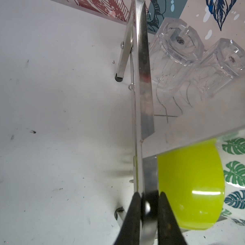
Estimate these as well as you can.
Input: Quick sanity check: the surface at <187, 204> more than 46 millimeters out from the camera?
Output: yes
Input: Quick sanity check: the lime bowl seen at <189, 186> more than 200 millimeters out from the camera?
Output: no
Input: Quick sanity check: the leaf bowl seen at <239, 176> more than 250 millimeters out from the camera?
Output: no
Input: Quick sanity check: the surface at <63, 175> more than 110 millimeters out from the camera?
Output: yes
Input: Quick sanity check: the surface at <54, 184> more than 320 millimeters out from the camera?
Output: no
